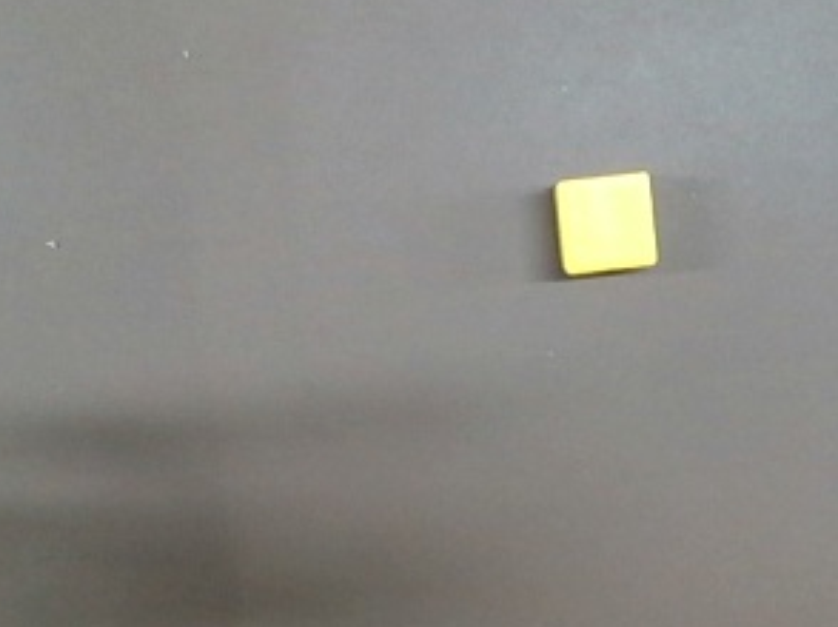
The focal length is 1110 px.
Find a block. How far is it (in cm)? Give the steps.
Location: (605, 215)
Edges: (557, 229), (653, 219)
Size in pixels = √((653 − 557)² + (229 − 219)²) = 97 px
Actual size ≈ 5.2 cm
Depth = focal length × actual size / size in pixels = 1110 × 5.2 / 97 = 59.5 cm
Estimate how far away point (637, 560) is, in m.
0.675
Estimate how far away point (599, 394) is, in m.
0.657
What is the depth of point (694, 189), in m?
0.634
